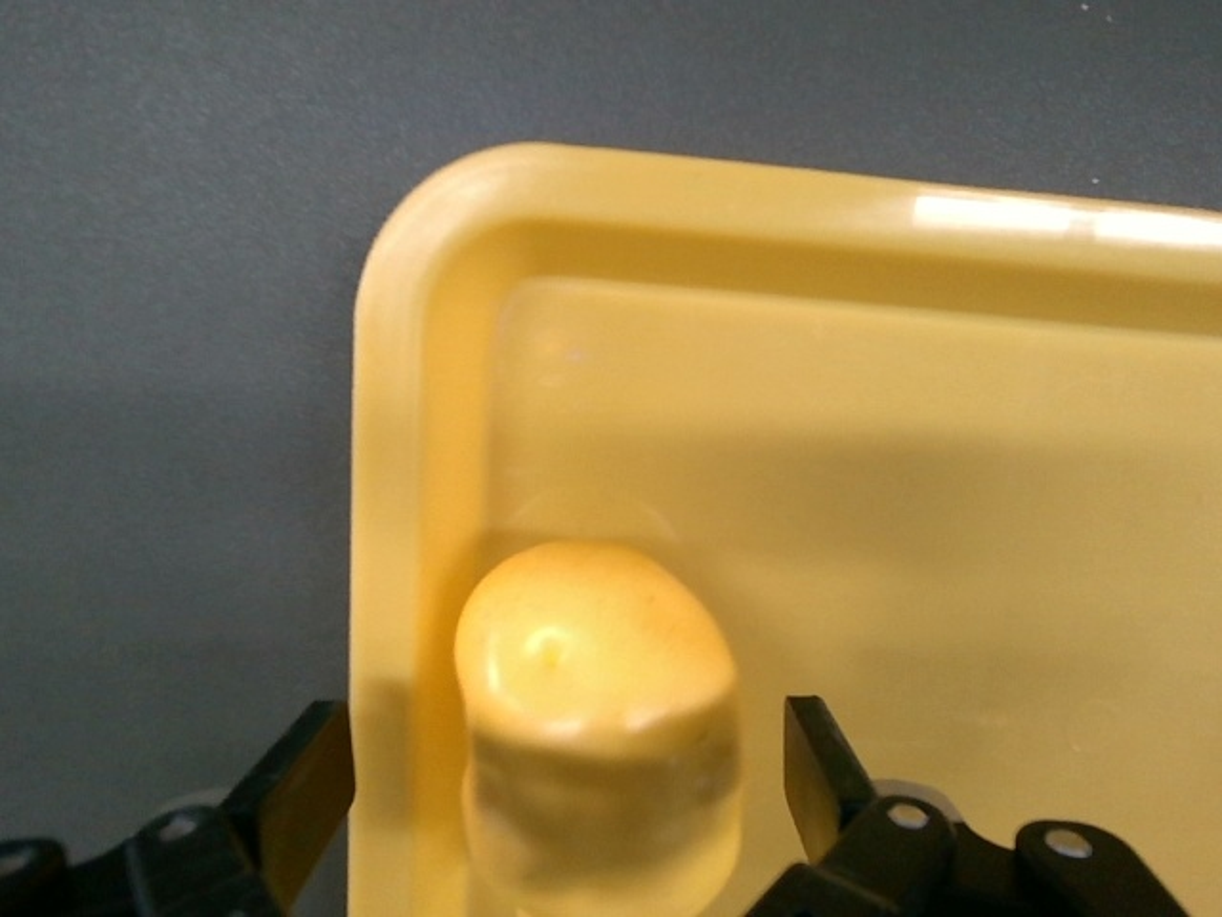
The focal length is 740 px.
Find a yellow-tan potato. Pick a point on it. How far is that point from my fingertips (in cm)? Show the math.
Where the fingertips would meet: at (570, 746), depth ≈ 16.4 cm
Yellow-tan potato: at (594, 707), depth ≈ 14.7 cm
Ahead = object depth − fingertip depth = 14.7 − 16.4 = -1.7 cm
Right of the fingertips ≈ 0.6 cm
Down from the fingertips ≈ -1.4 cm
Straight-line distance = √(ahead² + right² + down²) = √((-1.7)² + 0.6² + (-1.4)²) = 2.3 cm
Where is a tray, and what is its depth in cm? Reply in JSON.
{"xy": [879, 476], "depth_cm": 19.0}
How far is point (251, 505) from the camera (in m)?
0.19
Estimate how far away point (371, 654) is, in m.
0.17
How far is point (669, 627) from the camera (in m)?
0.15
